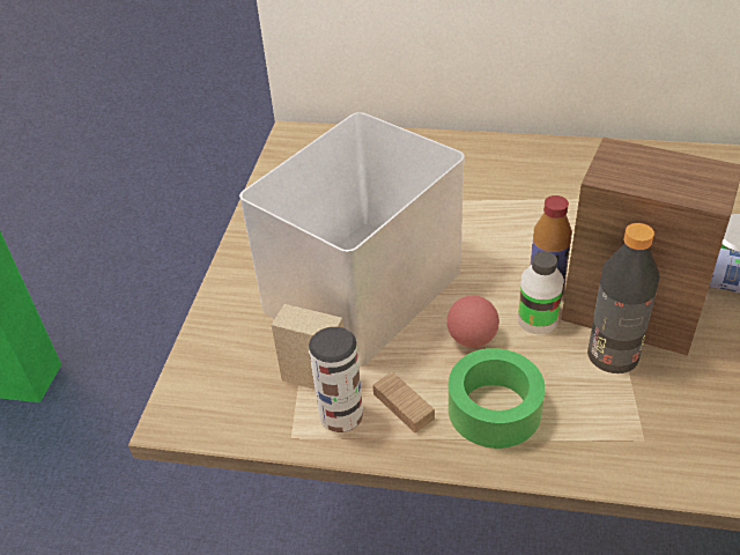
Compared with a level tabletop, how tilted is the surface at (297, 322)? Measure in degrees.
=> 0
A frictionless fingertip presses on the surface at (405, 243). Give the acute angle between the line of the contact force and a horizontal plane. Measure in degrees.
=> 0
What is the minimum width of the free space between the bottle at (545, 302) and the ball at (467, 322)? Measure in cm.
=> 3.5
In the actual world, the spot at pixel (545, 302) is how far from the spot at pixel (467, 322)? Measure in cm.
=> 10.2
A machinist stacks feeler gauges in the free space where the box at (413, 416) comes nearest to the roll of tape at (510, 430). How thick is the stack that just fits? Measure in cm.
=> 1.7
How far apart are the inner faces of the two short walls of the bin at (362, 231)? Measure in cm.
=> 22.8
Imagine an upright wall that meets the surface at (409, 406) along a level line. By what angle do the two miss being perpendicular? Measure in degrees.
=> 0
